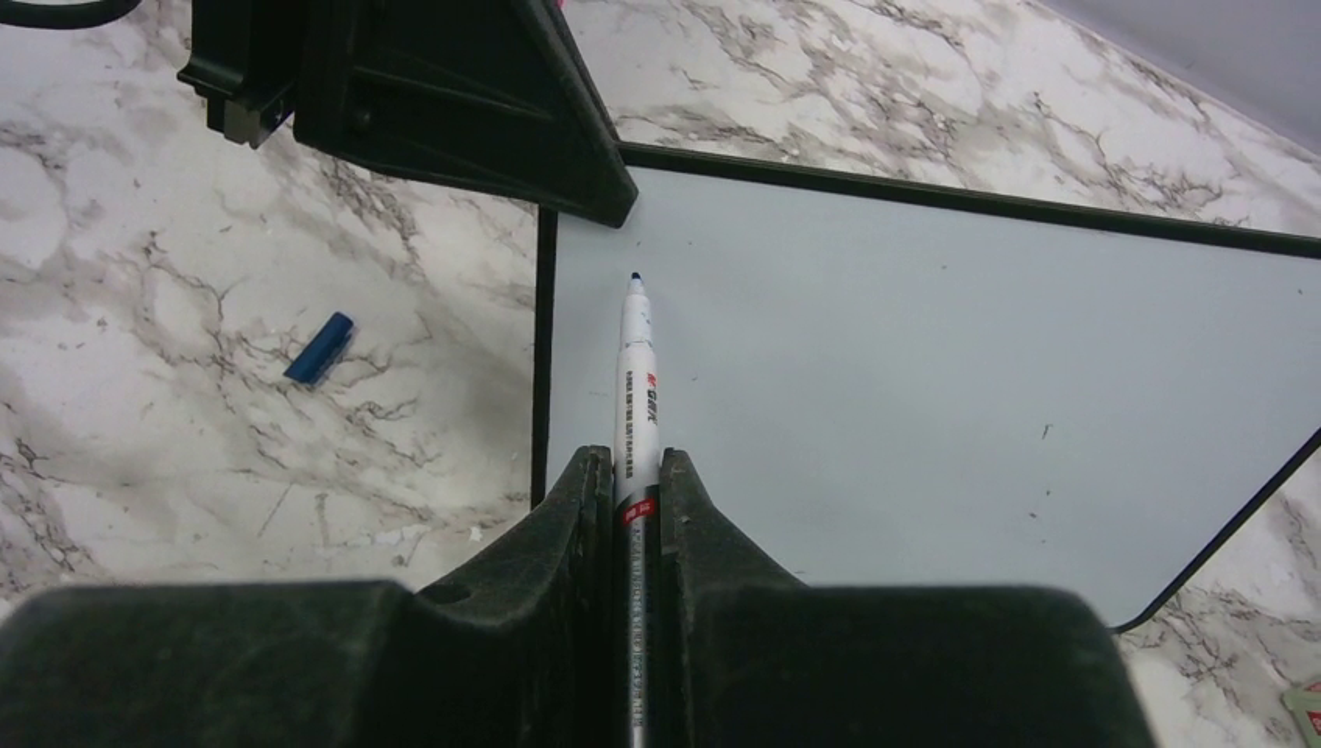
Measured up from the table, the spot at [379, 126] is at 0.203 metres.
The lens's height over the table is 0.353 metres.
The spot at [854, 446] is 0.113 metres above the table.
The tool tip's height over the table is 0.205 metres.
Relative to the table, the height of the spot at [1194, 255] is 0.192 metres.
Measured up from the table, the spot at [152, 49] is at 0.000 metres.
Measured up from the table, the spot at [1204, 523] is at 0.101 metres.
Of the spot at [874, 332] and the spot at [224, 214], the spot at [224, 214] is lower.
